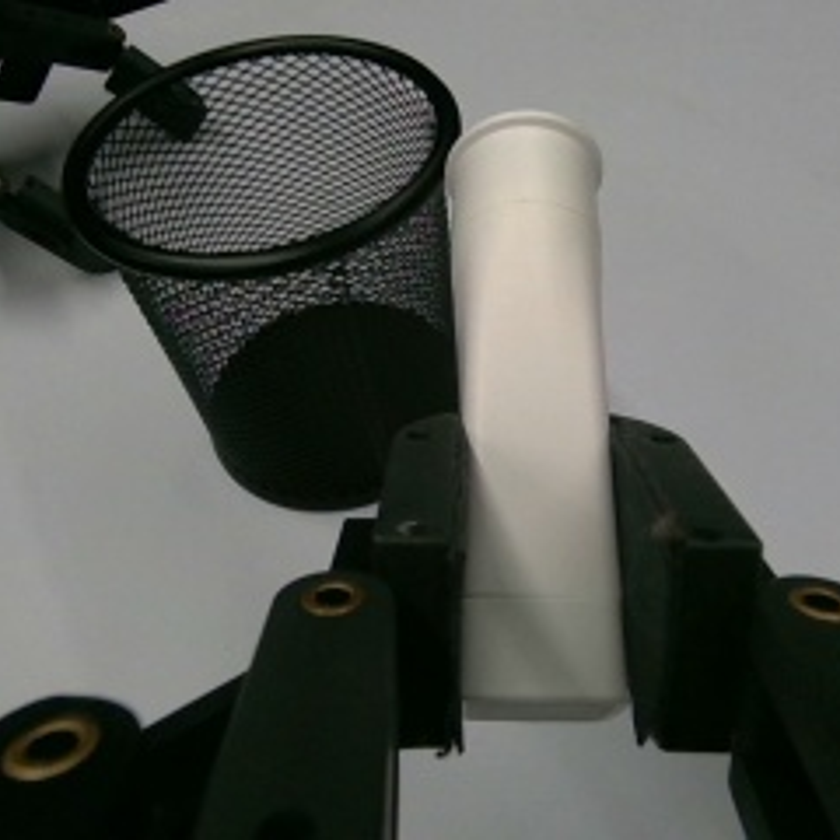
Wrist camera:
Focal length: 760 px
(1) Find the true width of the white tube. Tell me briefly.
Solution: 1.8 cm or so.
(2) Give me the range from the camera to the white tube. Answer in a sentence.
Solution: I'd say 8.4 cm.
